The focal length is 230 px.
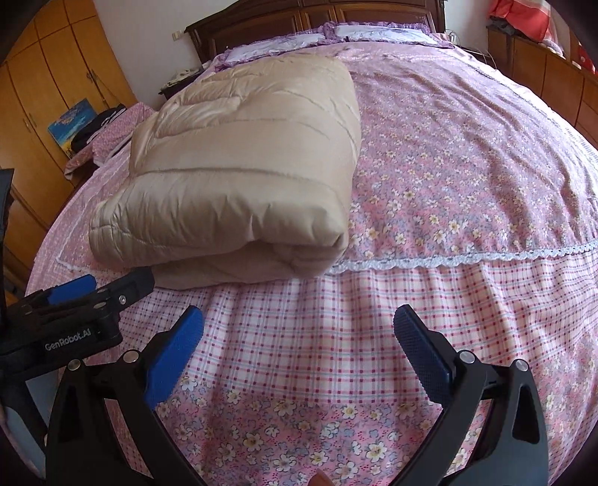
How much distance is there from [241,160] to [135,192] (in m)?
0.085

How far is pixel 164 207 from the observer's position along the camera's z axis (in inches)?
4.56

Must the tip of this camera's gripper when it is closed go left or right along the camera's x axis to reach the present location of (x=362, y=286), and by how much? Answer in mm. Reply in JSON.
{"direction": "right", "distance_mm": 42}

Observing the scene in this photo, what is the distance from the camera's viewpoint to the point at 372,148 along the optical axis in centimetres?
23.1

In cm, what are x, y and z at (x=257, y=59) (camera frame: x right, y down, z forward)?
(-22.4, -105.4, 98.5)

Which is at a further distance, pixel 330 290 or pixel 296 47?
pixel 296 47

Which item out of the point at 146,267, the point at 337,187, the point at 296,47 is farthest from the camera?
the point at 296,47

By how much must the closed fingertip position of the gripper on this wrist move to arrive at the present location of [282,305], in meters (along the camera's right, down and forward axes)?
(-0.011, 0.005, 0.025)

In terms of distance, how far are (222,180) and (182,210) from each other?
0.028m

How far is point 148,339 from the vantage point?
0.504 ft

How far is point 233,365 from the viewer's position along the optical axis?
13.3cm

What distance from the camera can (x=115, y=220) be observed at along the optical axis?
135 millimetres

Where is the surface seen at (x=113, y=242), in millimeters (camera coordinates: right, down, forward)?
(-142, -2, 138)

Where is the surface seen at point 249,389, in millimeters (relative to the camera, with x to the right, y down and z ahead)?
(-30, 89, 121)

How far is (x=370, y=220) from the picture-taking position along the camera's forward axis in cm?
17.3

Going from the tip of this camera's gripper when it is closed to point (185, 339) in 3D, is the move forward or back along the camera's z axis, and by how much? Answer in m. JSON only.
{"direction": "back", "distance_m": 0.042}

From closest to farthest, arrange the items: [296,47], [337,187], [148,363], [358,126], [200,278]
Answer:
[148,363] → [337,187] → [200,278] → [358,126] → [296,47]

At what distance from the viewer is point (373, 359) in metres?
0.117

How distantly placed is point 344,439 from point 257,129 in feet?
0.613

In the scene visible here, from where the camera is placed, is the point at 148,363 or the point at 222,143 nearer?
the point at 148,363

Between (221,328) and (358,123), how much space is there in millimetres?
215

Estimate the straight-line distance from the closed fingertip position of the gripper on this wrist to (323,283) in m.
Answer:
0.034

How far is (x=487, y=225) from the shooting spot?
140 millimetres

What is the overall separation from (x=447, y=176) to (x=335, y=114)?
12.4cm

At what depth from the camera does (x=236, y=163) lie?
11.3 centimetres

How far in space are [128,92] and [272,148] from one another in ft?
8.530

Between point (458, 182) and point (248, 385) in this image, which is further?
point (458, 182)
